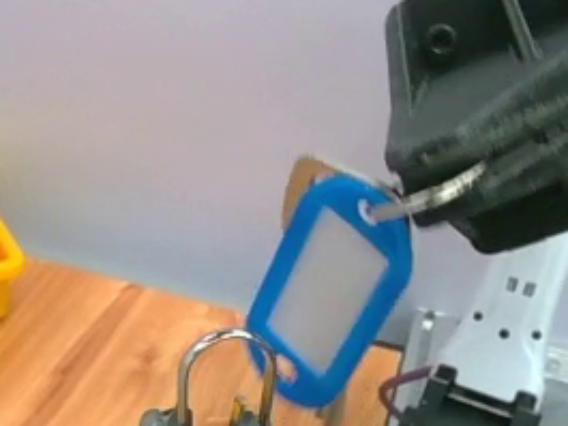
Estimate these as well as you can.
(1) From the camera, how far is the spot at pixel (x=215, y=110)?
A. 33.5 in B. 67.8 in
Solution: A. 33.5 in
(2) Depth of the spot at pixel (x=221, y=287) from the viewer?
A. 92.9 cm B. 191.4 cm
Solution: A. 92.9 cm
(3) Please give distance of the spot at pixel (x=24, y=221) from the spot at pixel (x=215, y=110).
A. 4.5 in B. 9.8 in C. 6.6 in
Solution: B. 9.8 in
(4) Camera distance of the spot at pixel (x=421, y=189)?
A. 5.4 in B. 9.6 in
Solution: A. 5.4 in
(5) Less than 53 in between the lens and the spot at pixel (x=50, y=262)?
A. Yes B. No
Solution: A. Yes
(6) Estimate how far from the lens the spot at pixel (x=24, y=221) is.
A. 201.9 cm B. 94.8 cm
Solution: B. 94.8 cm
